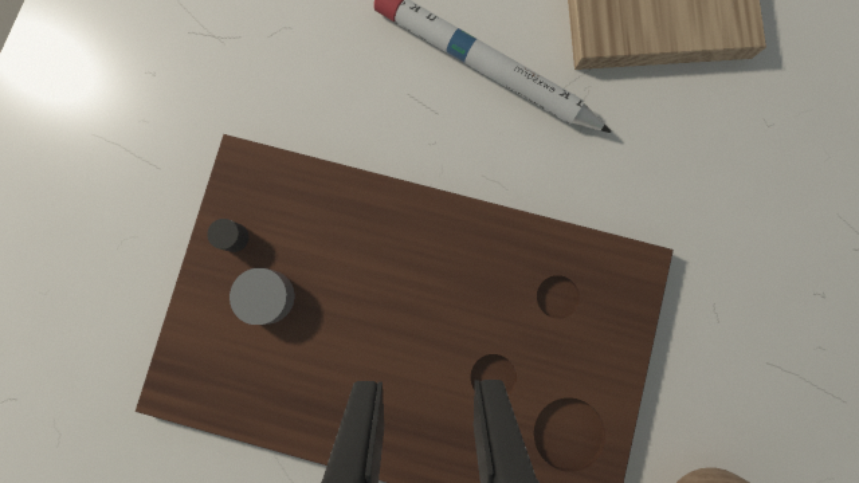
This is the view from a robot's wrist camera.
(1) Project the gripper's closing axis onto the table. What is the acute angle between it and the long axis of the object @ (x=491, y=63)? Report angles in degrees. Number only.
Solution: 32
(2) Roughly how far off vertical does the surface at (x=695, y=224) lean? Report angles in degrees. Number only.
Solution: 90
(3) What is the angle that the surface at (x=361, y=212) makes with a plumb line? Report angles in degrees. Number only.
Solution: 90
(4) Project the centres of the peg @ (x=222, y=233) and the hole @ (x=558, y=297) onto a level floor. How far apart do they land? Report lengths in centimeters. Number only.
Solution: 15
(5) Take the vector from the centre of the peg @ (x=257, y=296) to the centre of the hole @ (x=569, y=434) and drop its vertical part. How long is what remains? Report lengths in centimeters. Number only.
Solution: 14
